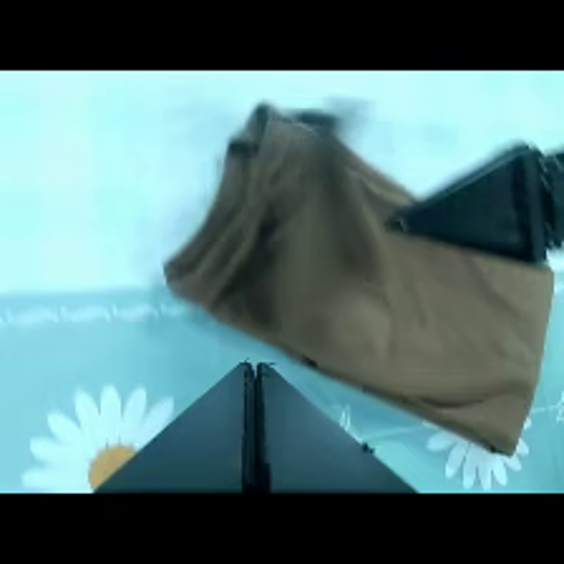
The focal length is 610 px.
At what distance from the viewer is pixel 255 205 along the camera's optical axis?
1.600 ft

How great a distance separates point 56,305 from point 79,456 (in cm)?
10.2

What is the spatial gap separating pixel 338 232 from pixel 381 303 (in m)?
0.070

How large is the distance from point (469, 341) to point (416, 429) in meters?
0.099

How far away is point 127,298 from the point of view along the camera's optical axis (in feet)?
1.419

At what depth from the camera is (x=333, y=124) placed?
0.536m

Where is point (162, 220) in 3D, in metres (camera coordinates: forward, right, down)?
(0.457, -0.076, -0.054)

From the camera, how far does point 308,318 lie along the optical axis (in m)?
0.483

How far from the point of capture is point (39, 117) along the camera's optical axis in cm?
44.0

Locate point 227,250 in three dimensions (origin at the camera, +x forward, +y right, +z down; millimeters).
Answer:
(470, -27, -32)

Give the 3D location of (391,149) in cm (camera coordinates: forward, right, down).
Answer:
(55.6, 11.8, -13.1)

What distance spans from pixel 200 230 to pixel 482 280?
27.2cm

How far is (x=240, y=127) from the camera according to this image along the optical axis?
501 mm

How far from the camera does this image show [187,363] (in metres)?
0.438

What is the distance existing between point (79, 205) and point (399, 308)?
27.4cm

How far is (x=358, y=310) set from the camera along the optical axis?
1.654 ft

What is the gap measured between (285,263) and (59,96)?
0.697ft

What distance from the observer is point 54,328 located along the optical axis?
409 mm
